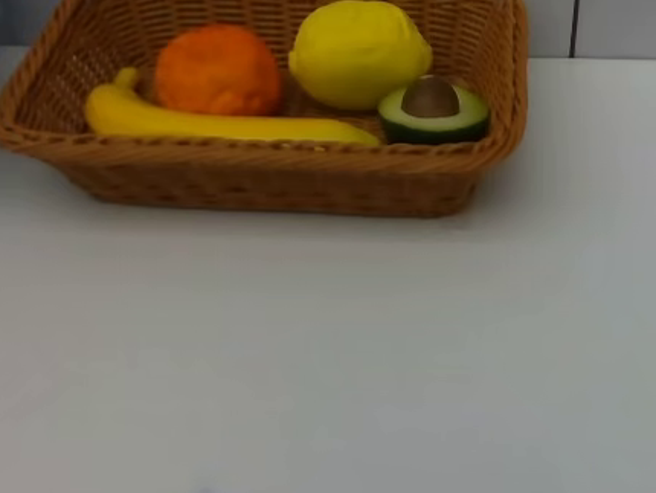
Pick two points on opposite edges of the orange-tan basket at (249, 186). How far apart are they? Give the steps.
Actual size: about 29.7 cm
Edges: (6, 84), (526, 100)
Size in pixels = sqrt((526 - 6)^2 + (100 - 84)^2) = 520 px
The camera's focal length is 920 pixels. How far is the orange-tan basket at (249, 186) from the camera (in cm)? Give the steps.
Depth = focal length * actual size / size in pixels = 920 * 29.7 / 520 = 52.5 cm
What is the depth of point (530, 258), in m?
0.527
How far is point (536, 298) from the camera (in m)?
0.505
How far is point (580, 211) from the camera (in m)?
0.555
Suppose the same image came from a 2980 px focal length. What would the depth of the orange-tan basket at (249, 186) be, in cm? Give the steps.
Depth = focal length * actual size / size in pixels = 2980 * 29.7 / 520 = 170.2 cm
